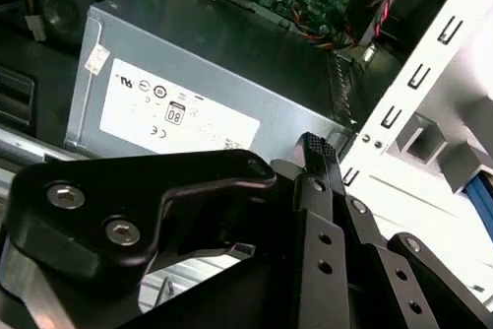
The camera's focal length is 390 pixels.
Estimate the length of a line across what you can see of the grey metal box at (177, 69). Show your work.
True size ≈ 15.0 cm
Opposite edges: (78, 68), (328, 73)
Size in pixels = sqrt((328 - 78)^2 + (73 - 68)^2) = 250 px
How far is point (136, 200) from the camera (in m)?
0.079
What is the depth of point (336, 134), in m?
0.207
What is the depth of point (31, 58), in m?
0.305
